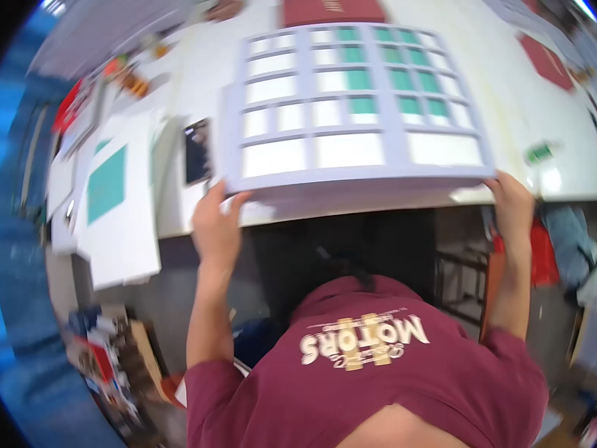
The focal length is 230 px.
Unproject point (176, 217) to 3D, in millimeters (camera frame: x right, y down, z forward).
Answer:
(-296, -16, 501)

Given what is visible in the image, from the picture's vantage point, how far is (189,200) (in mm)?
496

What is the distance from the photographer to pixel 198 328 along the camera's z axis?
310 millimetres

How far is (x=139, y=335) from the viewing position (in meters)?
1.305

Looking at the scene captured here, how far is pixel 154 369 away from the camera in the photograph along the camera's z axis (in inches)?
50.36

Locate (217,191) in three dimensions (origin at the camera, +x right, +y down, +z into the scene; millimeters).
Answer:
(-117, -47, 316)

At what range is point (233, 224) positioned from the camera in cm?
31.0

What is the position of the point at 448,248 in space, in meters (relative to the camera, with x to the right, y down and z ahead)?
(0.788, 0.125, 1.023)

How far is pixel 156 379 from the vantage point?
127.3cm

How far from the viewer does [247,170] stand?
338mm

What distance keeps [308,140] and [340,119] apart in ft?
0.192

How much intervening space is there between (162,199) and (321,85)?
0.445 m

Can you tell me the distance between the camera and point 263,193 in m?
0.443

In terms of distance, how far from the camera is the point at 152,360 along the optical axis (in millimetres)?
1287
